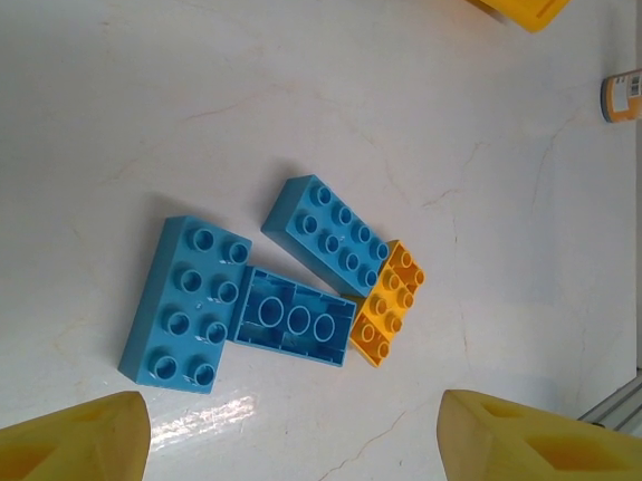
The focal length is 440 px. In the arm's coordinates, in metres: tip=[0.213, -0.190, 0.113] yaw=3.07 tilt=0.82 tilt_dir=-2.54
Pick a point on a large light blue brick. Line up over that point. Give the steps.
Large light blue brick: at (181, 307)
Going straight down, the gripper lands at: (147, 354)
Gap right in the picture: about 0.013 m
Gap up in the picture: about 0.016 m
Picture right, in the arm's axes = (cos(yaw), sin(yaw)) = (cos(3.07), sin(3.07)) = (-0.997, 0.072)
Picture up, in the arm's axes = (-sin(yaw), cos(yaw)) = (-0.072, -0.997)
Move = gap right * picture right + gap up * picture up = 0.013 * (-0.997, 0.072) + 0.016 * (-0.072, -0.997) = (-0.014, -0.015) m
Target = tip + move = (0.213, -0.190) + (-0.014, -0.015) = (0.199, -0.205) m
Length of the move = sqrt((-0.014)^2 + (-0.015)^2) = 0.021 m
Lined up to begin with (within 0.02 m)? 0.021 >= 0.02, so no
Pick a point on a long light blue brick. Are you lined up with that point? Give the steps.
Long light blue brick: at (327, 234)
Going straight down, the gripper lands at: (147, 354)
Gap right in the picture: about 0.084 m
Gap up in the picture: about 0.044 m
Picture right, in the arm's axes = (cos(yaw), sin(yaw)) = (cos(3.07), sin(3.07)) = (-0.997, 0.072)
Picture up, in the arm's axes = (-sin(yaw), cos(yaw)) = (-0.072, -0.997)
Move = gap right * picture right + gap up * picture up = 0.084 * (-0.997, 0.072) + 0.044 * (-0.072, -0.997) = (-0.087, -0.038) m
Target = tip + move = (0.213, -0.190) + (-0.087, -0.038) = (0.126, -0.228) m
Length of the move = sqrt((-0.087)^2 + (-0.038)^2) = 0.095 m
Lined up (within 0.02 m)? 0.095 >= 0.02, so no
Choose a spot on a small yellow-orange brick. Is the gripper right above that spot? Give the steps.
Small yellow-orange brick: at (387, 304)
Going straight down, the gripper lands at: (147, 354)
Gap right in the picture: about 0.128 m
Gap up in the picture: about 0.009 m
Picture right, in the arm's axes = (cos(yaw), sin(yaw)) = (cos(3.07), sin(3.07)) = (-0.997, 0.072)
Picture up, in the arm's axes = (-sin(yaw), cos(yaw)) = (-0.072, -0.997)
Move = gap right * picture right + gap up * picture up = 0.128 * (-0.997, 0.072) + 0.009 * (-0.072, -0.997) = (-0.128, 0.000) m
Target = tip + move = (0.213, -0.190) + (-0.128, 0.000) = (0.085, -0.190) m
Length of the move = sqrt((-0.128)^2 + 0.000^2) = 0.128 m
Lined up (within 0.02 m)? 0.128 >= 0.02, so no
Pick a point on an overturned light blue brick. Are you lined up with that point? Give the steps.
Overturned light blue brick: at (293, 316)
Going straight down, the gripper lands at: (147, 354)
Gap right in the picture: about 0.069 m
Gap up in the picture: about 0.007 m
Picture right, in the arm's axes = (cos(yaw), sin(yaw)) = (cos(3.07), sin(3.07)) = (-0.997, 0.072)
Picture up, in the arm's axes = (-sin(yaw), cos(yaw)) = (-0.072, -0.997)
Move = gap right * picture right + gap up * picture up = 0.069 * (-0.997, 0.072) + 0.007 * (-0.072, -0.997) = (-0.069, -0.002) m
Target = tip + move = (0.213, -0.190) + (-0.069, -0.002) = (0.144, -0.192) m
Length of the move = sqrt((-0.069)^2 + (-0.002)^2) = 0.069 m
Lined up (within 0.02 m)? 0.069 >= 0.02, so no
